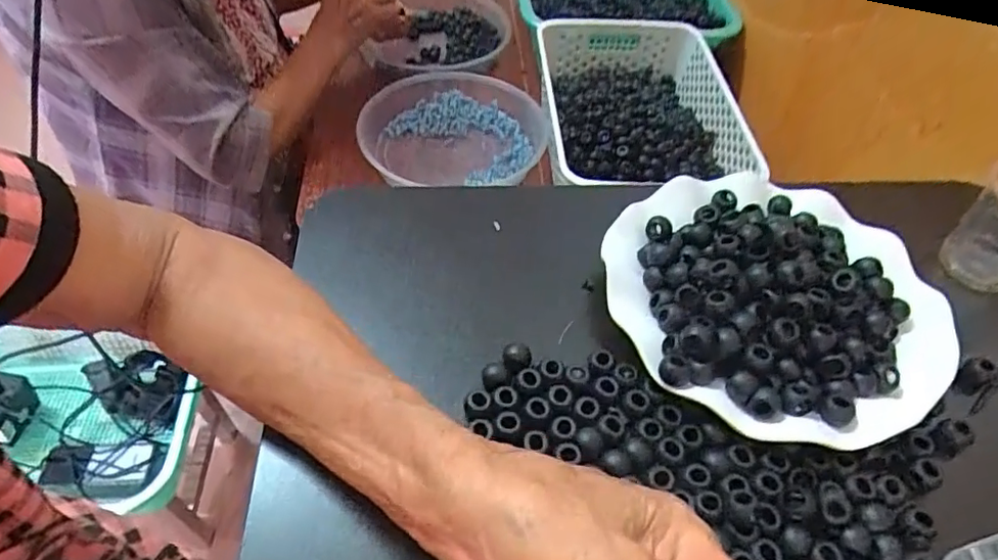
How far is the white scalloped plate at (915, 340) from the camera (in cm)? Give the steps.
Edges: (608, 311), (952, 311)
Physical size ≈ 18.7 cm
Apparent size = 952 - 608 = 344 px
Focal length ≈ 610 px
Distance = focal length · physical size / apparent size = 610 · 18.7 / 344 = 33.2 cm
